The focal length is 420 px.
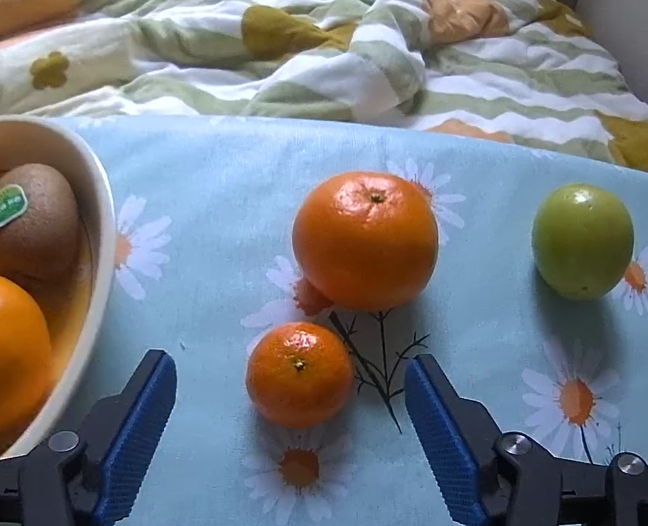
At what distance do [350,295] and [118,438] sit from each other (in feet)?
0.326

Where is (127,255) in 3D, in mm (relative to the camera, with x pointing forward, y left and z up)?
(180, 89, 3)

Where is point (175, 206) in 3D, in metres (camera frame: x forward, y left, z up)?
(0.196, 0.072, 0.027)

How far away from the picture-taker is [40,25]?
21.02 inches

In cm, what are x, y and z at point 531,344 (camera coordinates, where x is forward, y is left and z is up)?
(17.8, -9.7, -3.8)

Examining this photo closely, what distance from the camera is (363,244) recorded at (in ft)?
0.483

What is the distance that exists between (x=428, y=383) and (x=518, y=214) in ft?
0.490

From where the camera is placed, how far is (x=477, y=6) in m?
0.670

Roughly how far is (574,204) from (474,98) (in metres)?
0.467

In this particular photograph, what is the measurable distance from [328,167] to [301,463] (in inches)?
5.68

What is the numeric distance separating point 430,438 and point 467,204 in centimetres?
14.7

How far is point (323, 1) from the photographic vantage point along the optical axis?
2.193 ft

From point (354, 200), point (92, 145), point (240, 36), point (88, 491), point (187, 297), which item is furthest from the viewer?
point (240, 36)

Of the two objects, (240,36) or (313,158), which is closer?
(313,158)

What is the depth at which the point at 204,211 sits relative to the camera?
0.196 m

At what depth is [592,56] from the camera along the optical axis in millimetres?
653

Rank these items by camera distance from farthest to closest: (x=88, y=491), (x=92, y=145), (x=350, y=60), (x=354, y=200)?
(x=350, y=60) → (x=92, y=145) → (x=354, y=200) → (x=88, y=491)

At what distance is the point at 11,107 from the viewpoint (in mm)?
468

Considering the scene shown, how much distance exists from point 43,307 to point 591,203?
24.5 centimetres

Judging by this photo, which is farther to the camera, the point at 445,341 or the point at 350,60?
the point at 350,60

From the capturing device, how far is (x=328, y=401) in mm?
135

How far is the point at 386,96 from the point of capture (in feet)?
1.560
